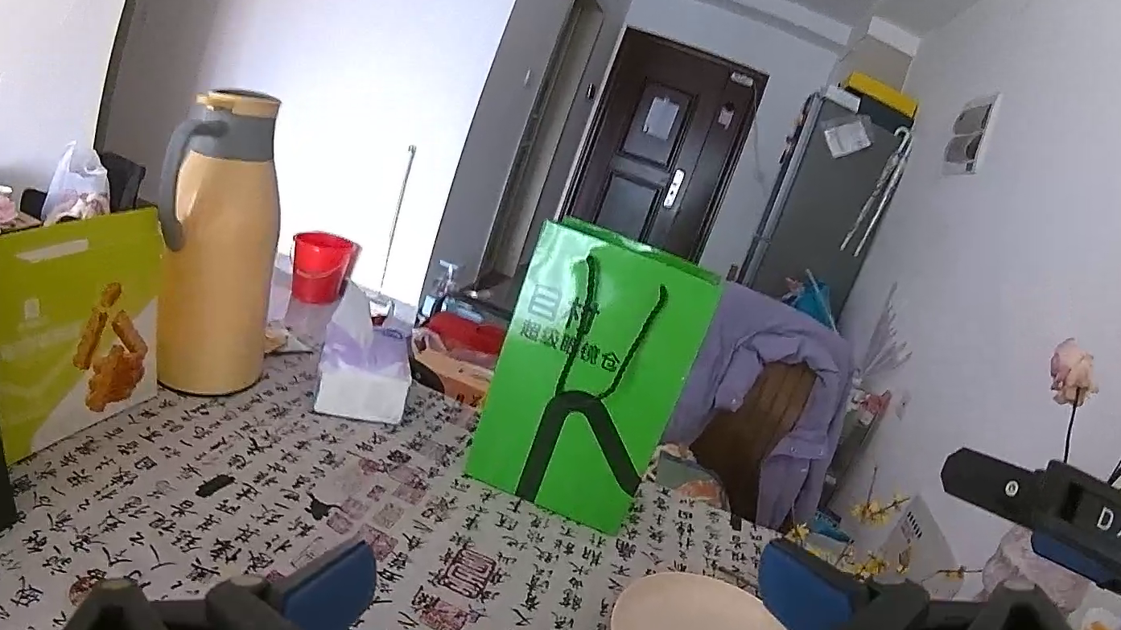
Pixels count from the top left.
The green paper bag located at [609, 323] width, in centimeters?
Something like 17.3 centimeters.
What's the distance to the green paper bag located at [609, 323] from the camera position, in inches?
Around 21.9 inches.
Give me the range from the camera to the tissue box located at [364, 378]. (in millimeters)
634 millimeters, roughly.
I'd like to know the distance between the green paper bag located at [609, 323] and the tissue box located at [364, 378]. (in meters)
Around 0.278 meters, point to point.
